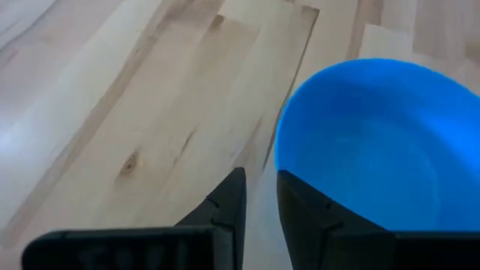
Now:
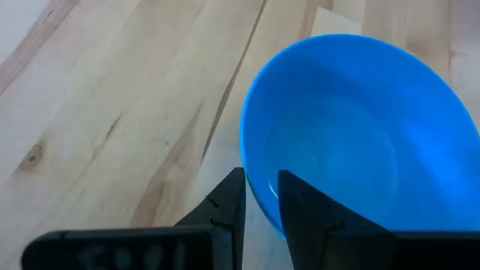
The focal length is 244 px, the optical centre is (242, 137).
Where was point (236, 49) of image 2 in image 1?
[289, 69]
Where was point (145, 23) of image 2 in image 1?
[210, 52]
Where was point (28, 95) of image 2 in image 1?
[124, 116]
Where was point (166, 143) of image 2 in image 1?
[232, 153]
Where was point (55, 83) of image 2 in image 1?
[143, 106]
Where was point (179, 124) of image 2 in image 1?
[242, 136]
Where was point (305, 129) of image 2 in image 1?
[360, 138]
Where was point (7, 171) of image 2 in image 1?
[112, 176]
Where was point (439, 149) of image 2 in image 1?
out of view
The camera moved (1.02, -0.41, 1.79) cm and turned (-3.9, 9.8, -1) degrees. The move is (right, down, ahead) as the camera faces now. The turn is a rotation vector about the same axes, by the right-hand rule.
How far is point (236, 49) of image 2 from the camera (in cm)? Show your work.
Match in image 1: (289, 69)
Lens distortion: small
With the camera's turn undone = (289, 69) rotated by (3.9, -9.8, 1) degrees = (249, 53)
Parallax in x = 249 - 236 = 13 px
Pixels from centre = 249 - 242 = 7 px
Depth = (focal length * move right - pixels from centre * move ahead) / parallax = (244 * 1.02 - 7 * 1.79) / 13 = (248.88 - 12.53) / 13 = 236.35 / 13 = 18.2 cm
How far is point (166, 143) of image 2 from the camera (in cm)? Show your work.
Match in image 1: (232, 153)
Lens distortion: small
With the camera's turn undone = (232, 153) rotated by (3.9, -9.8, 1) degrees = (189, 136)
Parallax in x = 189 - 166 = 23 px
Pixels from centre = 189 - 242 = -53 px
Depth = (focal length * move right - pixels from centre * move ahead) / parallax = (244 * 1.02 - (-53) * 1.79) / 23 = (248.88 - (-94.87)) / 23 = 343.75 / 23 = 14.9 cm
